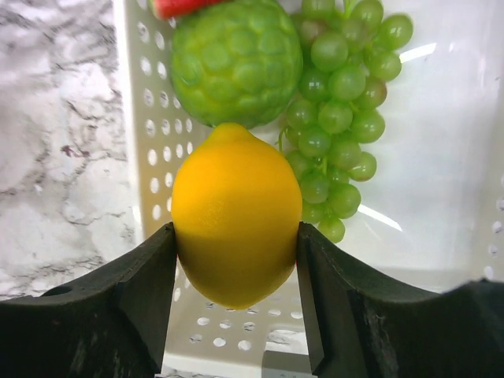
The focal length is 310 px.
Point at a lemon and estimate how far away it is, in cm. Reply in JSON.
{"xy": [237, 205], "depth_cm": 12.2}
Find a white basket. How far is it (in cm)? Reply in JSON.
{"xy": [426, 226], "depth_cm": 21.1}
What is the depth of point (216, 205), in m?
0.12
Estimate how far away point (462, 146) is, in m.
0.20
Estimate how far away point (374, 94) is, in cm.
16.4
